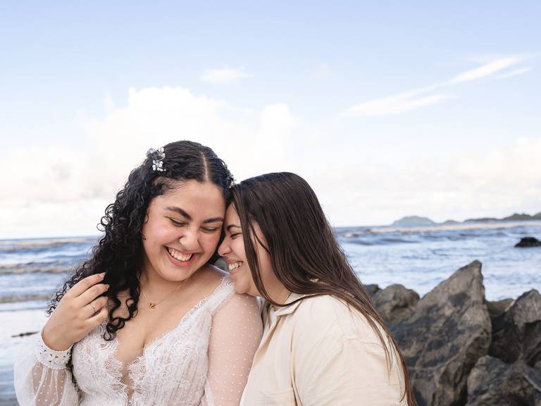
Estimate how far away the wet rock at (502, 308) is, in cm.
659.4
